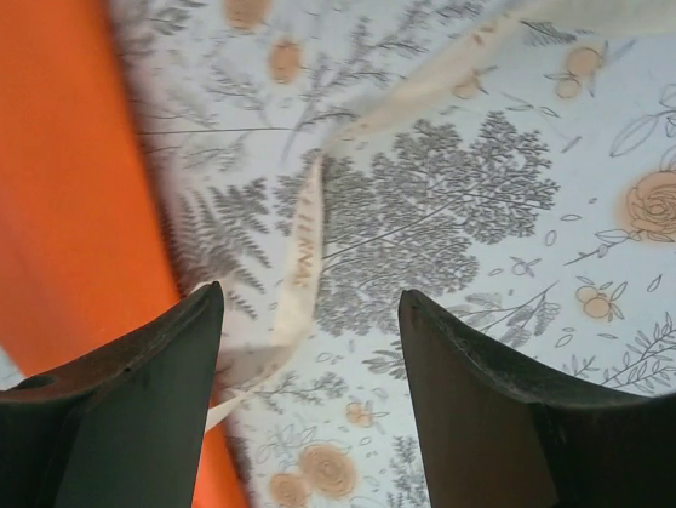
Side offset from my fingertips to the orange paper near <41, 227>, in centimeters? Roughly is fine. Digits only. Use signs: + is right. -17
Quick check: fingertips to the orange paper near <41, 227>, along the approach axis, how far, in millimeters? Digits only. 112
